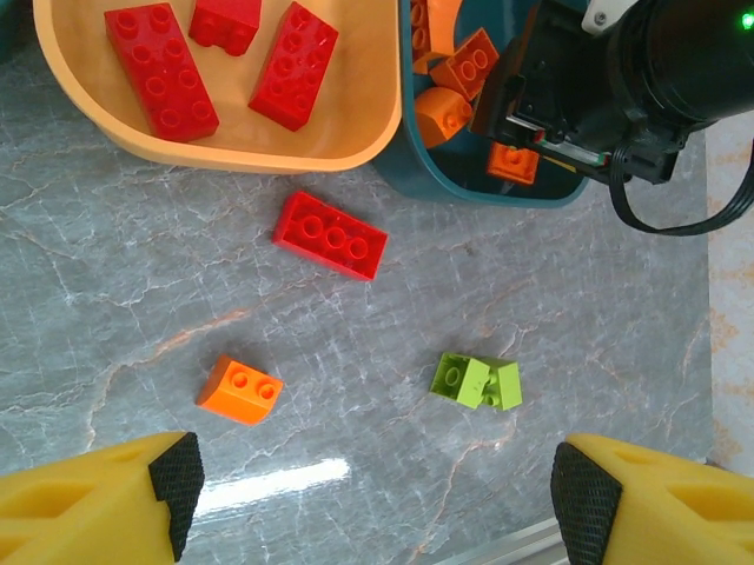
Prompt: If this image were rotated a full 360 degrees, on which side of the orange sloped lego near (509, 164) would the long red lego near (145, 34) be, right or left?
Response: left

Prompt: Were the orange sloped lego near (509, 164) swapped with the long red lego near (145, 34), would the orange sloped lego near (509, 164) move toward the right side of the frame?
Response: no

